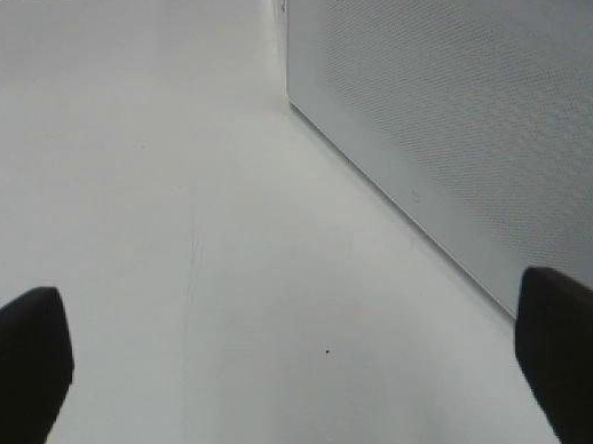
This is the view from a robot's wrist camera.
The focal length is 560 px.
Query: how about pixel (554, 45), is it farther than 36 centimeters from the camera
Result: No
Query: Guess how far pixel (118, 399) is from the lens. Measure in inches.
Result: Somewhere near 15.0 inches.
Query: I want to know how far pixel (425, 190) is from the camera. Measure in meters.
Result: Around 0.423 meters.
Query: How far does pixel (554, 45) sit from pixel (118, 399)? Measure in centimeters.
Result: About 33.3 centimeters.
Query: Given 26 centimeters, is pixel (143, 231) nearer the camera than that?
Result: No
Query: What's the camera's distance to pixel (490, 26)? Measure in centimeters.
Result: Looks like 29.8 centimeters.
